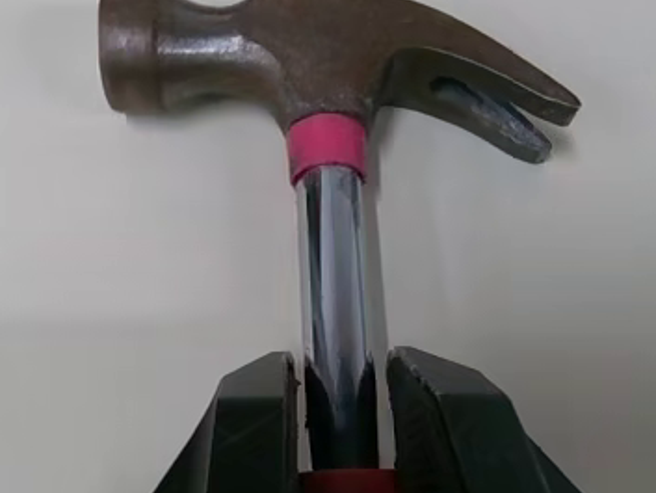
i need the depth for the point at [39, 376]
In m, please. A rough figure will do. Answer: approximately 0.10 meters
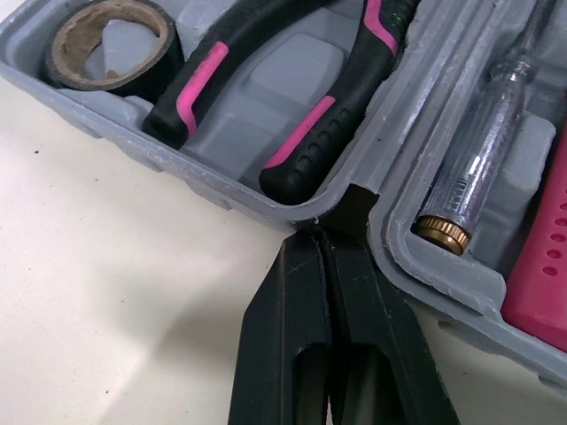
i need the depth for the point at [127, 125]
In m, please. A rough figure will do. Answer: approximately 0.10 meters
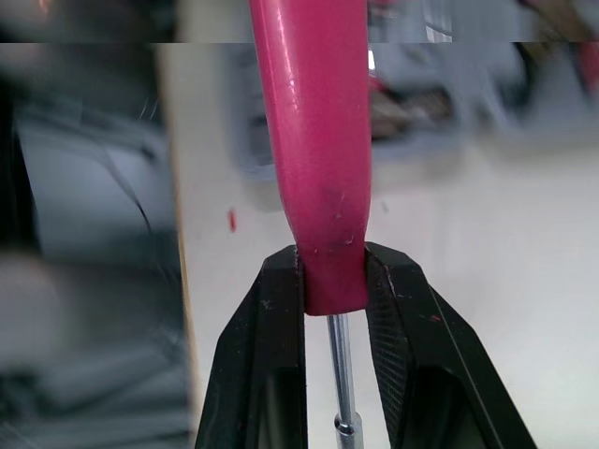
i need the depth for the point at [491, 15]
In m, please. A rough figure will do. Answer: approximately 0.18 meters
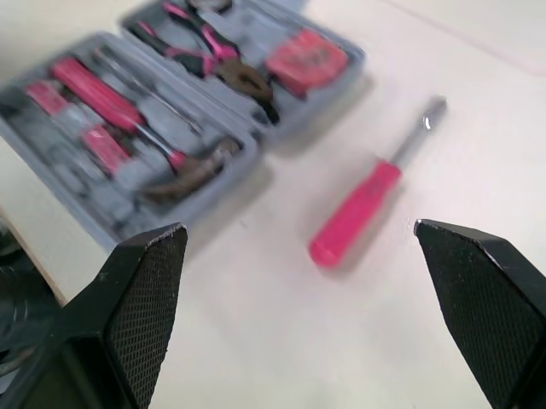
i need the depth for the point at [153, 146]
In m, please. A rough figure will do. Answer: approximately 0.24 meters
